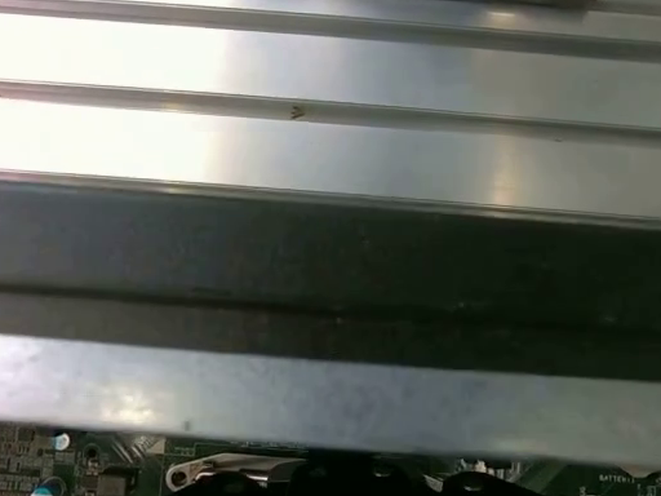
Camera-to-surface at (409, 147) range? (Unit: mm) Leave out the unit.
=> 224
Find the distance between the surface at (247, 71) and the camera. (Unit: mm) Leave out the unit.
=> 220
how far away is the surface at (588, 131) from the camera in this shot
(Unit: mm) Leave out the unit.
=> 227
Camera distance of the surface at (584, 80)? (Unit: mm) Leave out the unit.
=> 228
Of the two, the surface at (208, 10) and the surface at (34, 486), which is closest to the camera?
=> surface at (34, 486)
